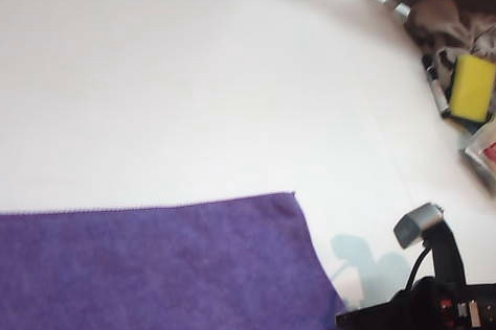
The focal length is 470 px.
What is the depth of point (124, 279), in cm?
31.6
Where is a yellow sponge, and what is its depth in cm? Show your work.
Pixel: (475, 72)
Opposite edges: (467, 118), (478, 58)
Size in the image = sqrt((478 - 467)^2 + (118 - 58)^2) = 61 px
Physical size: about 10.4 cm
Distance = focal length * physical size / size in the image = 470 * 10.4 / 61 = 80.1 cm
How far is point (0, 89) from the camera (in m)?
0.332
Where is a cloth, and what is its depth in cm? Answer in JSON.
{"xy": [93, 325], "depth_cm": 29.0}
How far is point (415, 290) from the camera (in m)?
0.391
